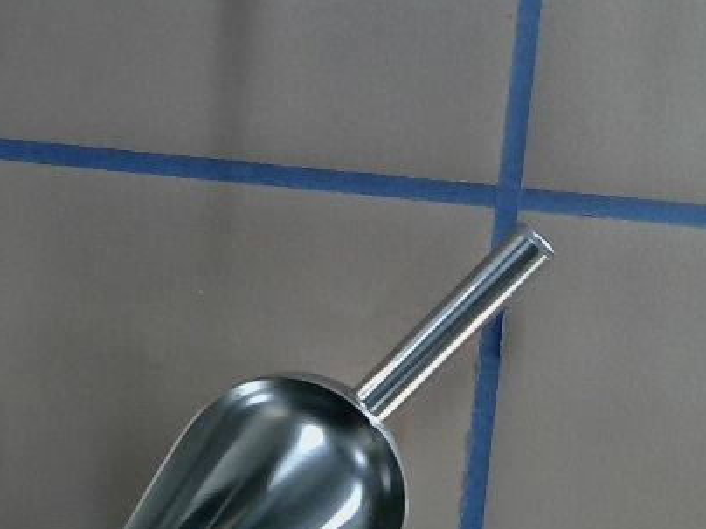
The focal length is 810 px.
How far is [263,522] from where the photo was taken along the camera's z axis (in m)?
0.333

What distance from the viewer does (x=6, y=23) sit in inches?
14.88

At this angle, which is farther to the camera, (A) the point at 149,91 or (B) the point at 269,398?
(A) the point at 149,91

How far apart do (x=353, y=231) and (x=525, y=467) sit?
0.131 meters

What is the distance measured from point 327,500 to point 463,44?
0.210 m

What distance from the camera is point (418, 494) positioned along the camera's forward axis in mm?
363

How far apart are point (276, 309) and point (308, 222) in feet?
0.139

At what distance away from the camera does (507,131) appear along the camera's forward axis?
0.371m

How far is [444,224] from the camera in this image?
0.369m

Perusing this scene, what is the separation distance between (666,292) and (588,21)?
0.125m

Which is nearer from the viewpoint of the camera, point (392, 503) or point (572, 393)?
point (392, 503)

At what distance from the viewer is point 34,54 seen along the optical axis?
377 millimetres

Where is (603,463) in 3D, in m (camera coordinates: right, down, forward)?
(0.111, 0.089, 0.362)

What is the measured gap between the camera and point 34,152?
1.229ft

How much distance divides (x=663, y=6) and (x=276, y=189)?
18.9 cm

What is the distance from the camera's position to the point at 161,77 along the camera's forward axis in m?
0.375

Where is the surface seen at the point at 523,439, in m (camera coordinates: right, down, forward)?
(0.076, 0.078, 0.363)

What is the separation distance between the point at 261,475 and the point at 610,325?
0.550 feet

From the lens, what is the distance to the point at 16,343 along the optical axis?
369 millimetres

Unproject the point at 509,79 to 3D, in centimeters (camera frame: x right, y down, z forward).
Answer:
(7.0, -8.3, 37.3)

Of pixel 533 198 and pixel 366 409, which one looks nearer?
pixel 366 409
